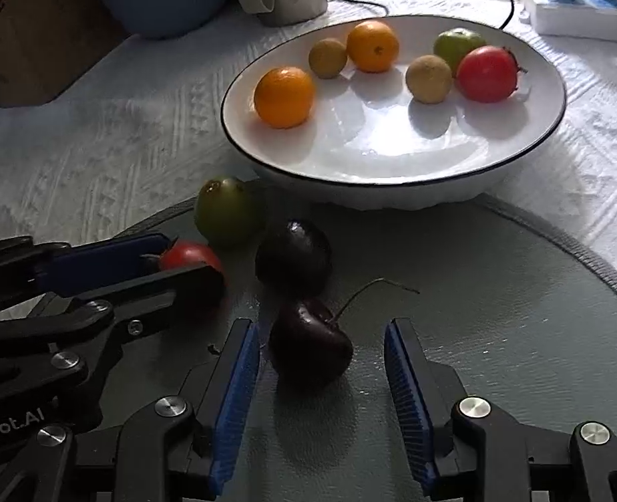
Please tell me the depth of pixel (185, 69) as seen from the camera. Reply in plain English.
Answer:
Approximately 31.5 cm.
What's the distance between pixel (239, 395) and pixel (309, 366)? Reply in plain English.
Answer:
3.3 cm
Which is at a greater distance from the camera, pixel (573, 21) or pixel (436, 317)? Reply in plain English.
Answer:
Pixel (573, 21) sits farther back.
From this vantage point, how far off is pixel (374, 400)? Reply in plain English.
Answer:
Around 12.5 cm.
